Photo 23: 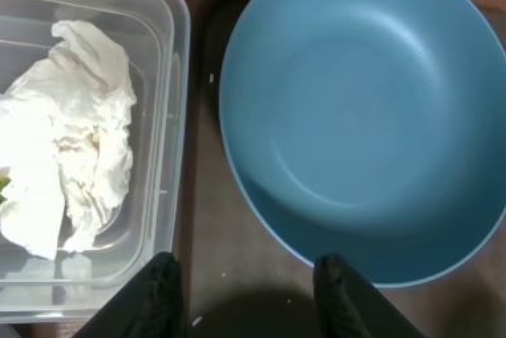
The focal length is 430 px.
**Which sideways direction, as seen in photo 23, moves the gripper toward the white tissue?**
left

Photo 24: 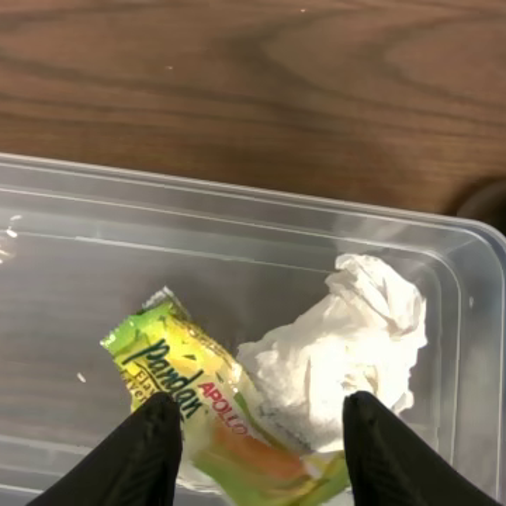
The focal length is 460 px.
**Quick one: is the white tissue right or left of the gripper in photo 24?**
right

